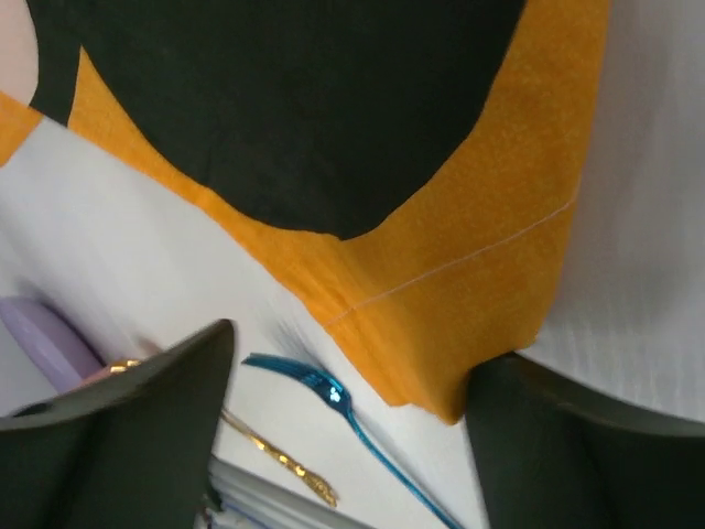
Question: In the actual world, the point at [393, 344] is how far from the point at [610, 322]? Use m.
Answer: 0.066 m

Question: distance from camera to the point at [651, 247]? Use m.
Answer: 0.101 m

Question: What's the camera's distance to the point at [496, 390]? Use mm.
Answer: 105 mm

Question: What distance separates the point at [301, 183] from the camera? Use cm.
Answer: 15.1 cm

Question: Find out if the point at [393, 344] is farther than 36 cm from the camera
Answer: no

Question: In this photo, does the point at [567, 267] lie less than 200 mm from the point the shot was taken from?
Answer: yes

